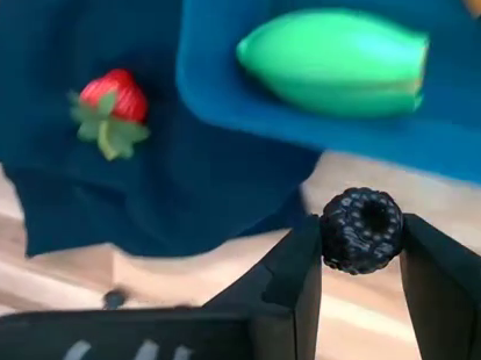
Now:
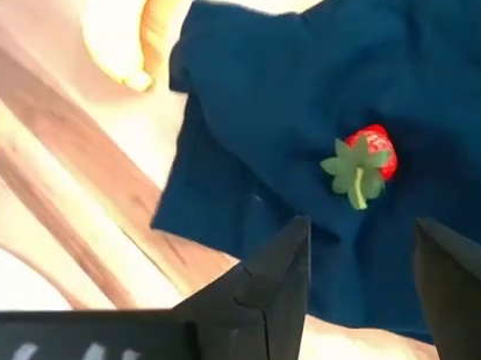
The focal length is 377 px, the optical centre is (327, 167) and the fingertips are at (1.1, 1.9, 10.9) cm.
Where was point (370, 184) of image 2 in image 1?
[120, 130]
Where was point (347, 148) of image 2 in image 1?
[81, 110]
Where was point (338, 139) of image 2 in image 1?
[72, 108]
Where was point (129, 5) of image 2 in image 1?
out of view
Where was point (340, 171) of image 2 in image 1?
[92, 133]
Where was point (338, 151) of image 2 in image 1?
[79, 118]
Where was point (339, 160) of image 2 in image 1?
[84, 125]
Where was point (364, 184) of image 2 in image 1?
[112, 133]
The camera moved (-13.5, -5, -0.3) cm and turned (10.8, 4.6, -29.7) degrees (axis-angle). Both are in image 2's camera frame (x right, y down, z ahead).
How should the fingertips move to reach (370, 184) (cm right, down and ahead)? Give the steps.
In image 1: (120, 130)
Lens distortion: small
Without the rotation = (120, 130) rotated by (-10.8, -4.6, 29.7) degrees = (115, 91)
Disparity in x = 115 − 370 = -255 px
Pixels from centre = 115 − 327 = -212 px
Depth = (focal length × move right − pixels from centre × move ahead) / disparity = (377 × (-13.5) − (-212) × (-0.3)) / (-255) = (-5089.5 − 63.6) / (-255) = -5153.1 / (-255) = 20.2 cm
Right of the camera = (x − centre x) × depth / focal length = (370 − 327) × 20.2 / 377 = 2.3 cm
Down from the camera = (y − centre y) × depth / focal length = (184 − 167) × 20.2 / 377 = 0.9 cm
Offset = (right, down, depth) − fingertips = (2.3, 0.9, 20.2) − (1.1, 1.9, 10.9) = (1.2, -1.0, 9.3) cm
If I closed now, would that point be between the fingertips? no
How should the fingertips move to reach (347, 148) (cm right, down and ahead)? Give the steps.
In image 1: (81, 110)
Lens distortion: small
Without the rotation = (81, 110) rotated by (-10.8, -4.6, 29.7) degrees = (93, 54)
Disparity in x = 93 − 347 = -254 px
Pixels from centre = 93 − 327 = -234 px
Depth = (focal length × move right − pixels from centre × move ahead) / disparity = (377 × (-13.5) − (-234) × (-0.3)) / (-254) = (-5089.5 − 70.2) / (-254) = -5159.7 / (-254) = 20.3 cm
Right of the camera = (x − centre x) × depth / focal length = (347 − 327) × 20.3 / 377 = 1.1 cm
Down from the camera = (y − centre y) × depth / focal length = (148 − 167) × 20.3 / 377 = -1.0 cm
Offset = (right, down, depth) − fingertips = (1.1, -1.0, 20.3) − (1.1, 1.9, 10.9) = (0.0, -2.9, 9.4) cm
If I closed now, would that point be between the fingertips? no
